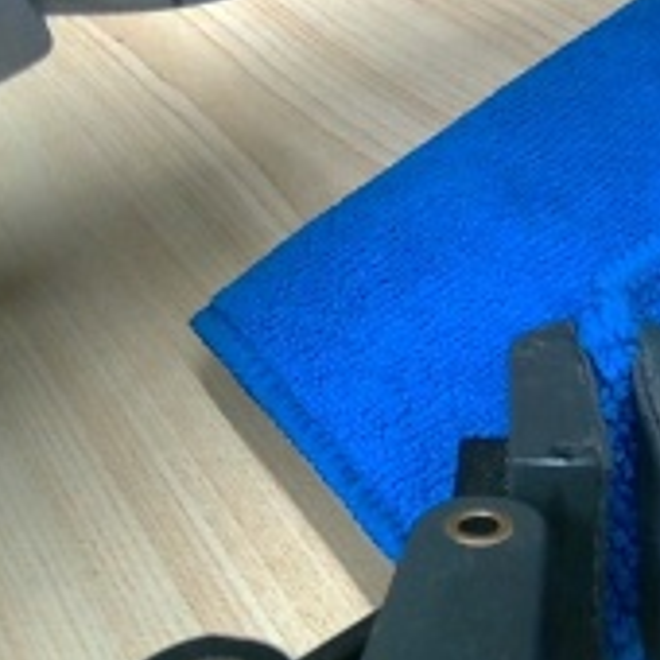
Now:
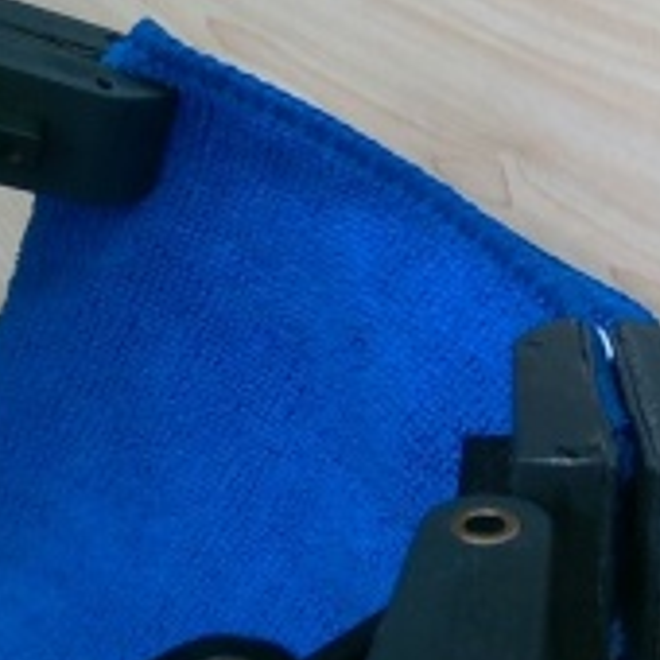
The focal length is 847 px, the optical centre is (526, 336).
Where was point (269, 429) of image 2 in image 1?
out of view
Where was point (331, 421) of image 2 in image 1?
out of view
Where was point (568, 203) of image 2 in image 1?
out of view
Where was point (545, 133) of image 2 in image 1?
out of view
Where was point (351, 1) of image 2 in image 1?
out of view
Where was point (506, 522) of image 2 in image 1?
on the gripper
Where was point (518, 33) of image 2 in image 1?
out of view
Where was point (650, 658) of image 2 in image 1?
on the gripper
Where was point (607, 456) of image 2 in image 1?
on the gripper
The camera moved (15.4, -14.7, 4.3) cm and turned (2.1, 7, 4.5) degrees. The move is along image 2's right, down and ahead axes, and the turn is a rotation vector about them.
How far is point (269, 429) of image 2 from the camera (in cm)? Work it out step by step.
Match in image 1: out of view, so can't triangulate
Depth by eye ≈ 13.4 cm
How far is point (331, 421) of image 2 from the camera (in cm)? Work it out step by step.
Match in image 1: out of view, so can't triangulate
Depth by eye ≈ 12.7 cm
